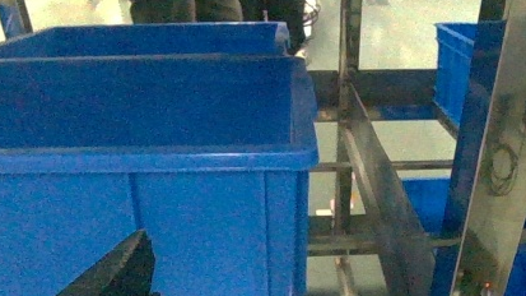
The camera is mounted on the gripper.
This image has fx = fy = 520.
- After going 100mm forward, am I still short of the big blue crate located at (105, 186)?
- Yes.
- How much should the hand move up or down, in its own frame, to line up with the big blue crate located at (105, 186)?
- 167mm down.
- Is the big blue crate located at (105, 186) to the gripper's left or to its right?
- Left.
